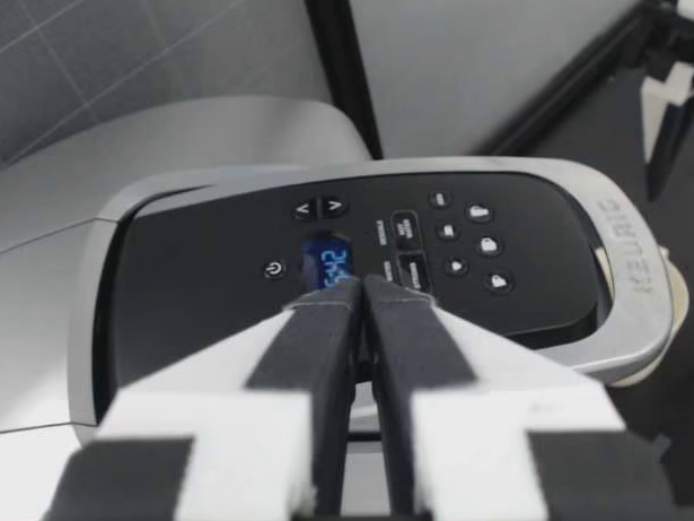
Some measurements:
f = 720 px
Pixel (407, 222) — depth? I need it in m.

0.26 metres.

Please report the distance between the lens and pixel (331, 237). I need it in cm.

26 centimetres.

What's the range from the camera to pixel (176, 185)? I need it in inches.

12 inches.

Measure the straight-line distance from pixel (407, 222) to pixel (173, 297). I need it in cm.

9 centimetres.

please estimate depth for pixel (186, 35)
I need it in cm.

37 centimetres.

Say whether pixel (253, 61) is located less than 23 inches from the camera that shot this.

Yep.

